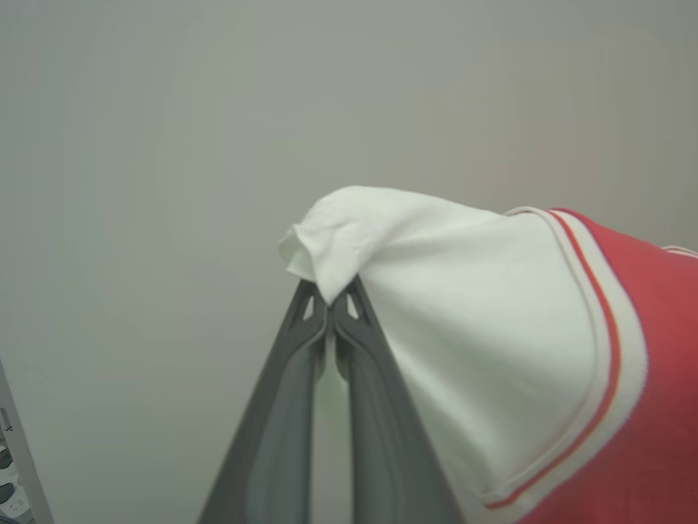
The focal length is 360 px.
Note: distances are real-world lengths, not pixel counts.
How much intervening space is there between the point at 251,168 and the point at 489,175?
22.8 centimetres

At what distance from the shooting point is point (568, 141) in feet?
1.158

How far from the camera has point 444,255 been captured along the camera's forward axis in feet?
0.414

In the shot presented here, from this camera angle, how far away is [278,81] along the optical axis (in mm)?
294

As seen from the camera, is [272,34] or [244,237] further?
[244,237]

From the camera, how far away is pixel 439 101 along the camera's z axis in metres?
0.323

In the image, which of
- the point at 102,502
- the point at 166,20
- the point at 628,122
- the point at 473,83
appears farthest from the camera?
the point at 102,502

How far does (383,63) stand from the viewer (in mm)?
304

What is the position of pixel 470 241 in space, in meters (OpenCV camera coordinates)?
(0.042, -0.007, 0.129)

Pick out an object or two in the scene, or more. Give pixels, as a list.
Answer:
- garment [686,379]

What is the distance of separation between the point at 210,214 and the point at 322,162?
0.392 ft

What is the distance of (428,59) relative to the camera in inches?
12.20

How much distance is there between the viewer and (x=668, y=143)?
371mm

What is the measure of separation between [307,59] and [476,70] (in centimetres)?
15.1

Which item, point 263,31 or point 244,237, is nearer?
point 263,31

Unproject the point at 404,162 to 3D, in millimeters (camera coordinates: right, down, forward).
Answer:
(51, -93, 335)

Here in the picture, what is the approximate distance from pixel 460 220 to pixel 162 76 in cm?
28.6

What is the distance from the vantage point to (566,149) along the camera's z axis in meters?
0.355
